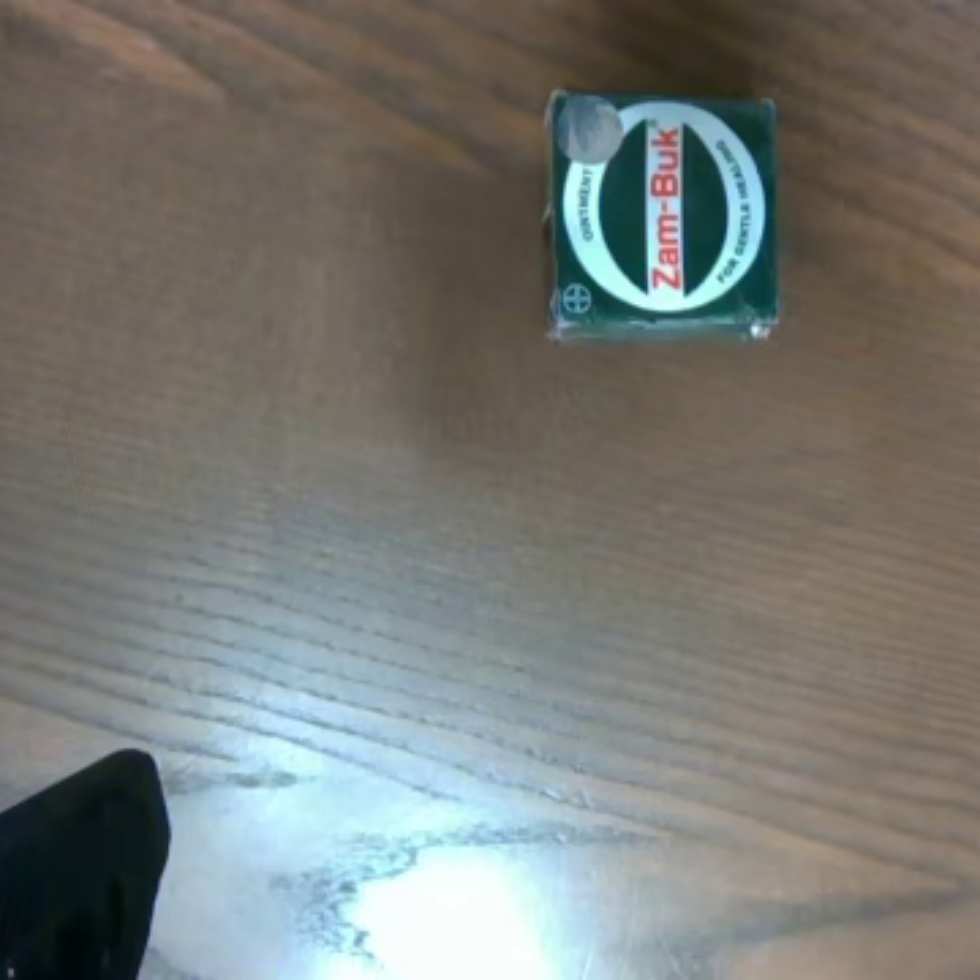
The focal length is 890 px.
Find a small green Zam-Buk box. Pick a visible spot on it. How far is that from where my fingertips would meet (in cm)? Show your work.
Where the fingertips would meet: at (582, 806), depth ≈ 9.5 cm
Small green Zam-Buk box: at (665, 161), depth ≈ 23.9 cm
Forward = object depth − fingertip depth = 23.9 − 9.5 = 14.4 cm
Right of the fingertips ≈ 2.1 cm
Down from the fingertips ≈ -12.3 cm
Straight-line distance = √(forward² + right² + down²) = √(14.4² + 2.1² + (-12.3)²) = 19.1 cm
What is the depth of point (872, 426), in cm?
27.6
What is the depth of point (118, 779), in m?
0.09
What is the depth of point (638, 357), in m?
0.27
